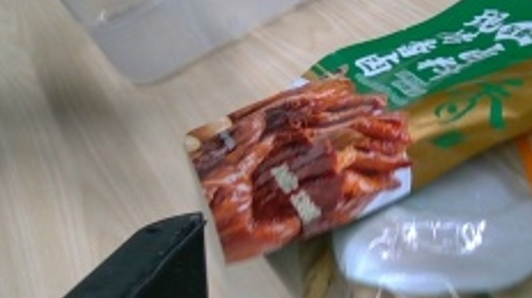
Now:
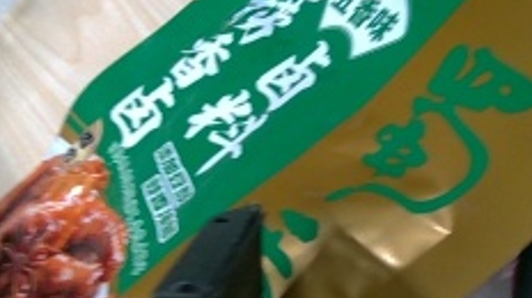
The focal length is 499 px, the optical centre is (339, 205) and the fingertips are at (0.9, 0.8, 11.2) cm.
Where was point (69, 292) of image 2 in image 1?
[339, 121]
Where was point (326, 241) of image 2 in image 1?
[529, 84]
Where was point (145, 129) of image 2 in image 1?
[380, 70]
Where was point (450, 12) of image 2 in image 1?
out of view
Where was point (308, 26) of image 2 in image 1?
[486, 40]
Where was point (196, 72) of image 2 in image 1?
[413, 51]
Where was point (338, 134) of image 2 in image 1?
[520, 64]
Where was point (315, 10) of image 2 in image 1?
[489, 35]
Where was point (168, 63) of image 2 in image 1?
[392, 47]
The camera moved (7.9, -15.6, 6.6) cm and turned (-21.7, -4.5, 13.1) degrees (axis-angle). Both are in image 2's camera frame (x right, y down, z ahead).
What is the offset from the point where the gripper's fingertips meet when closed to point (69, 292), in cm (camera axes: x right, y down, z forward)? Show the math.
In image 1: (339, 121)
Lens distortion: small
With the camera's turn undone = (339, 121) rotated by (21.7, 4.5, -13.1) degrees = (335, -99)
Disparity in y = -99 - 292 = -391 px
Pixels from centre = -99 - 205 = -304 px
Depth = (focal length · move down - pixels from centre · move ahead) / disparity = (499 · (-15.6) - (-304) · 6.6) / (-391) = (-7784.4 - (-2006.4)) / (-391) = -5778 / (-391) = 14.8 cm
Right of the camera = (x - centre x) · depth / focal length = (69 - 339) · 14.8 / 499 = -8.0 cm
Down from the camera = (y - centre y) · depth / focal length = (292 - 205) · 14.8 / 499 = 2.6 cm
Offset = (right, down, depth) - fingertips = (-8.0, 2.6, 14.8) - (0.9, 0.8, 11.2) = (-8.9, 1.8, 3.6) cm
Between the fingers? no
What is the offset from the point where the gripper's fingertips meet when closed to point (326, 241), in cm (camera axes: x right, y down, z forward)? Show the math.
In image 1: (529, 84)
Lens distortion: small
With the camera's turn undone = (529, 84) rotated by (21.7, 4.5, -13.1) degrees = (556, -217)
Disparity in y = -217 - 241 = -458 px
Pixels from centre = -217 - 205 = -422 px
Depth = (focal length · move down - pixels from centre · move ahead) / disparity = (499 · (-15.6) - (-422) · 6.6) / (-458) = (-7784.4 - (-2785.2)) / (-458) = -4999.2 / (-458) = 10.9 cm
Right of the camera = (x - centre x) · depth / focal length = (326 - 339) · 10.9 / 499 = -0.3 cm
Down from the camera = (y - centre y) · depth / focal length = (241 - 205) · 10.9 / 499 = 0.8 cm
Offset = (right, down, depth) - fingertips = (-0.3, 0.8, 10.9) - (0.9, 0.8, 11.2) = (-1.2, 0.0, -0.3) cm
Between the fingers? yes
